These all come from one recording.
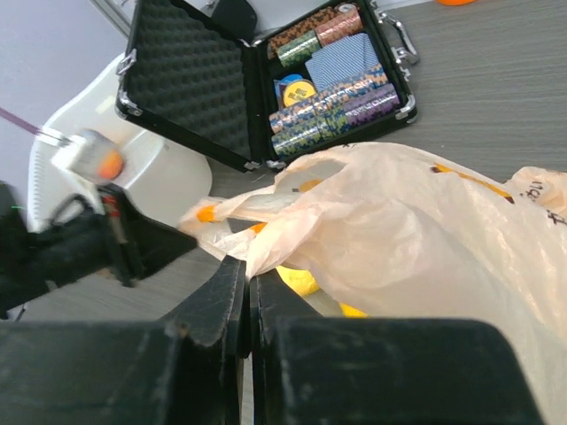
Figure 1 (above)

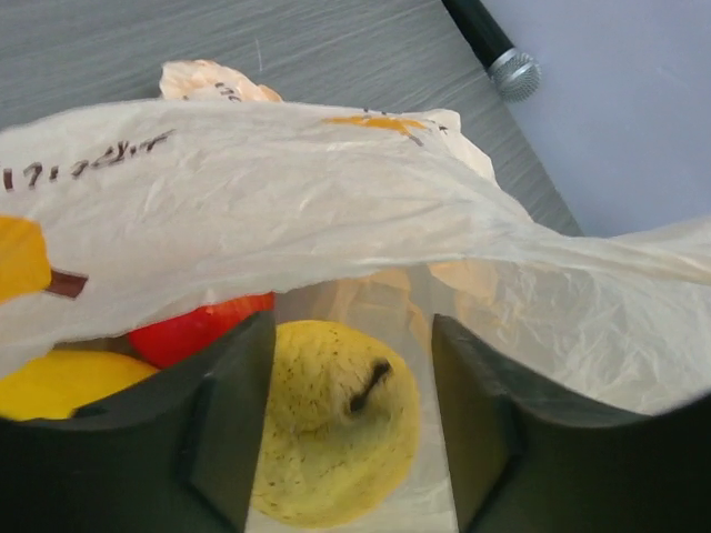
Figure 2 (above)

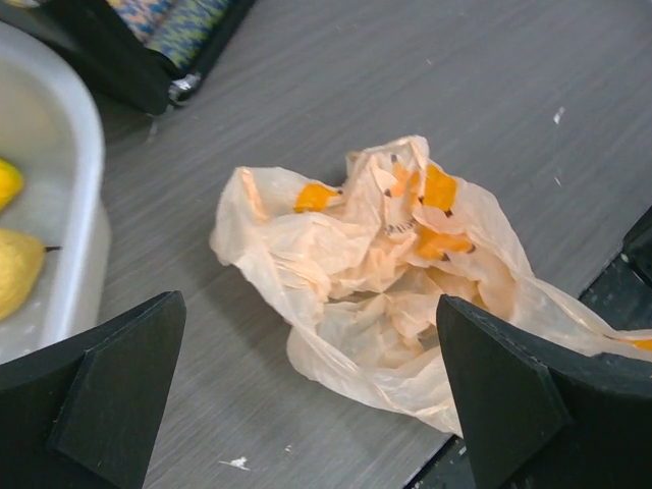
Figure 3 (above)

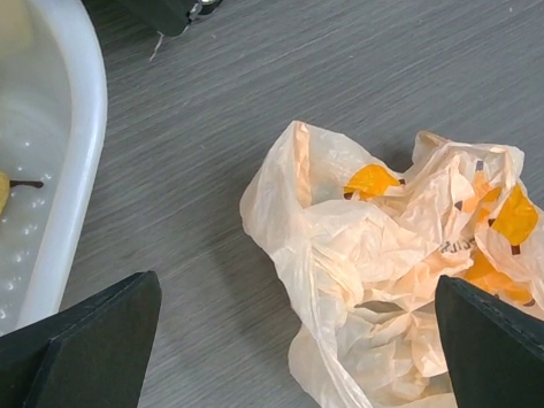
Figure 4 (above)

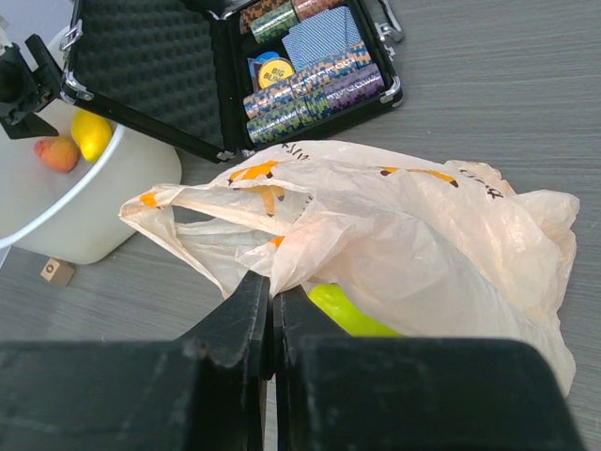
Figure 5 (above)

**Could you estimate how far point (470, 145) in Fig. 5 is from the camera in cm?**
The camera is 43.9 centimetres from point (470, 145) in Fig. 5.

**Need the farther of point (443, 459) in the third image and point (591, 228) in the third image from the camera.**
I think point (591, 228) in the third image.

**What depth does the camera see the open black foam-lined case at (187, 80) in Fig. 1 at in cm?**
I'd estimate 53.1 centimetres.

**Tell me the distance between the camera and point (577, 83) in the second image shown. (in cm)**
The depth is 49.3 centimetres.

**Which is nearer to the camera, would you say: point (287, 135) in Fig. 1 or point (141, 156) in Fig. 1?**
Point (287, 135) in Fig. 1 is closest.

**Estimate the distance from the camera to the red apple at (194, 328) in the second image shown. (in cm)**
Its depth is about 22.6 centimetres.

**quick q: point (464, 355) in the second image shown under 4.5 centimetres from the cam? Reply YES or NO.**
NO

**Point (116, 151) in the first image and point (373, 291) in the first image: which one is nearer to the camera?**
Point (373, 291) in the first image is in front.

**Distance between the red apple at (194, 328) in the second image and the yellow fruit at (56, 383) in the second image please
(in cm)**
Estimated: 6.3 centimetres.

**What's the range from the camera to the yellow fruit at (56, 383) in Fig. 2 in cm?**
I'd estimate 21.2 centimetres.

